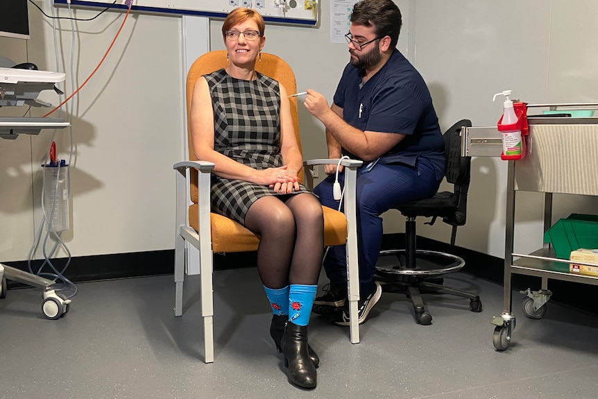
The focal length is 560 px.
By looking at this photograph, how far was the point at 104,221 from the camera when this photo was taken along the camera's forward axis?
107 inches

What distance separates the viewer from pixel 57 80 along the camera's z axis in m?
2.00

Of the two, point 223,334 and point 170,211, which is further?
point 170,211

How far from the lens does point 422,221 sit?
128 inches

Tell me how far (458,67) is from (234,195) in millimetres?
1617

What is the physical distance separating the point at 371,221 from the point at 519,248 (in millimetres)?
834

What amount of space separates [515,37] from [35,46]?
215 cm

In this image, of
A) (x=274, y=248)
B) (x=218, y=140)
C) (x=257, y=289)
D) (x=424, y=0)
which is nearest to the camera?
(x=274, y=248)

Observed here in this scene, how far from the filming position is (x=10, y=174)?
8.32 ft

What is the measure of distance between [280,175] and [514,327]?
0.94 m

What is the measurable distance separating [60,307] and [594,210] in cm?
209

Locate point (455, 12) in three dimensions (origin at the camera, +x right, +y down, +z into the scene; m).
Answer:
(0.80, -0.96, 2.87)

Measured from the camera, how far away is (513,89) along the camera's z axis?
2498 millimetres

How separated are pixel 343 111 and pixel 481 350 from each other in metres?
1.15

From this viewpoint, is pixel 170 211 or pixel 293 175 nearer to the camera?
pixel 293 175

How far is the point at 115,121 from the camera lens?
2.68 meters

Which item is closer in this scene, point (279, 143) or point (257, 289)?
point (279, 143)

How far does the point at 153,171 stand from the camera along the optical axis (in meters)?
2.78

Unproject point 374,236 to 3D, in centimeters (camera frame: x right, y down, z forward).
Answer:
(28, 14, 206)

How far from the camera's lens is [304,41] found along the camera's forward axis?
3006 millimetres

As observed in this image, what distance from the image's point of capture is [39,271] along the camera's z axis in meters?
2.62

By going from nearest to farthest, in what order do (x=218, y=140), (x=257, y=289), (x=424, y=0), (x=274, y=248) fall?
1. (x=274, y=248)
2. (x=218, y=140)
3. (x=257, y=289)
4. (x=424, y=0)

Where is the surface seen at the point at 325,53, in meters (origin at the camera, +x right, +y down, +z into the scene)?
(0.14, -0.80, 3.06)
